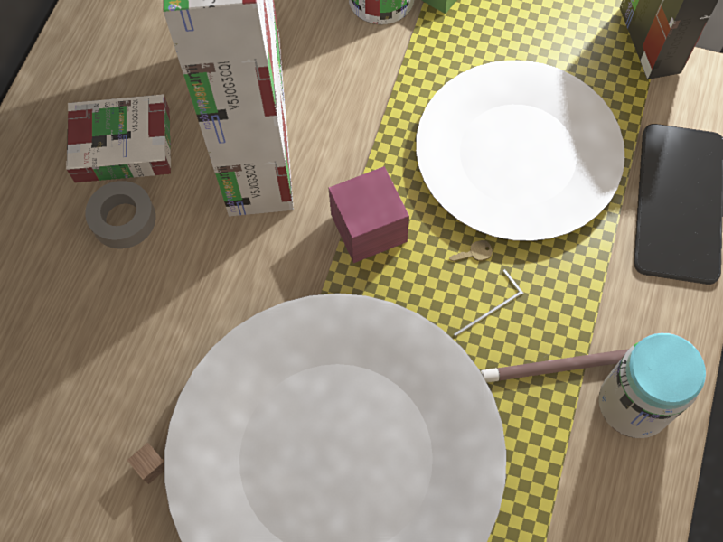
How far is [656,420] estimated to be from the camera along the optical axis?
708 mm

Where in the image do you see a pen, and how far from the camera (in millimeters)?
[553, 366], 778 millimeters

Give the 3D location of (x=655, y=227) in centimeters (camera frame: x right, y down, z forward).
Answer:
(26.1, -3.9, 83.3)

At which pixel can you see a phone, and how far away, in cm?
[680, 204], 84.1 cm

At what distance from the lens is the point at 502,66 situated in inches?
35.01

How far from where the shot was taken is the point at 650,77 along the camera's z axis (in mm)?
896

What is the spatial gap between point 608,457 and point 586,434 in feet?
0.082

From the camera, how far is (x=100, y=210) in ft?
2.742

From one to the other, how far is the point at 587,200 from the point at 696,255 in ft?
0.344

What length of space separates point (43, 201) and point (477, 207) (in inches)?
15.57

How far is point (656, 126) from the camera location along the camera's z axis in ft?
2.867

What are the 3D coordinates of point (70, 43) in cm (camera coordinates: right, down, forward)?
(-28.9, -22.5, 93.0)

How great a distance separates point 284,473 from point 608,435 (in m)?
0.266

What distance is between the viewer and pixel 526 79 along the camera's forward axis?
88.7 cm

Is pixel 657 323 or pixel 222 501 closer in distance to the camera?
pixel 222 501

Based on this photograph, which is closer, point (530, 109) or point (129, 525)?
point (129, 525)

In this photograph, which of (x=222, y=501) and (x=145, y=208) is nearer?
(x=222, y=501)

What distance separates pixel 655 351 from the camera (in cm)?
69.1

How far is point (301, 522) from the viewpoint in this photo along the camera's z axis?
2.418ft
